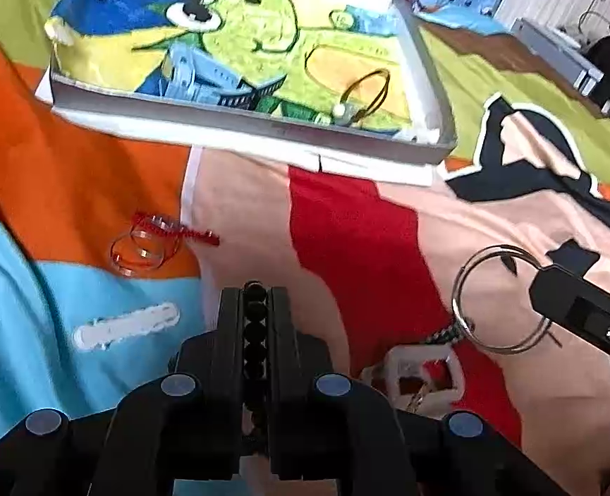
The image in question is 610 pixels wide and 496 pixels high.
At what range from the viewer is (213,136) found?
315 mm

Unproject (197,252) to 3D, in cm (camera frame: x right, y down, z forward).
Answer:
(-6.2, 0.3, 24.6)

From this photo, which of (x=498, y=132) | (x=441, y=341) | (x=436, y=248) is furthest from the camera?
(x=498, y=132)

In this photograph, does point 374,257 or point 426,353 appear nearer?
point 426,353

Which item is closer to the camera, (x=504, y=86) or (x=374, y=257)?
(x=374, y=257)

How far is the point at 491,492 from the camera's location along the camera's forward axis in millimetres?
55

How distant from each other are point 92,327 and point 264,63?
279 mm

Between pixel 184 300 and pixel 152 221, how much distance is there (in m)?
0.054

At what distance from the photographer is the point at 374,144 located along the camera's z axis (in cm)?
34.7

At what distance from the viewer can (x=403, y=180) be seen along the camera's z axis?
0.399m

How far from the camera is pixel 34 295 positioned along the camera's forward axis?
0.178 metres

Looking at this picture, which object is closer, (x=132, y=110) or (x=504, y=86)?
(x=132, y=110)

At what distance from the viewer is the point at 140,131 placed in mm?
293

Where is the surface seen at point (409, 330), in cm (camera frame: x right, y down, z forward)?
(7.2, 5.8, 29.0)

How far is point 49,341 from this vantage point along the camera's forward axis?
171 mm

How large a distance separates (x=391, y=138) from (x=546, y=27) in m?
1.285

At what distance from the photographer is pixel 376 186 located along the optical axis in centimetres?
38.1

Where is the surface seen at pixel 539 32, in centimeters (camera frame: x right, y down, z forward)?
(76.6, -63.3, 109.4)

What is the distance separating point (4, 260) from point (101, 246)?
54mm

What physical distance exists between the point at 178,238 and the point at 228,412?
0.181 m

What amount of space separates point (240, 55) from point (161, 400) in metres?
0.349

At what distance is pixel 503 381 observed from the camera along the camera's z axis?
0.268 metres

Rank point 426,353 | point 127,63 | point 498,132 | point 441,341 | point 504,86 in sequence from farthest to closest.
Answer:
point 504,86 > point 498,132 > point 127,63 > point 441,341 > point 426,353
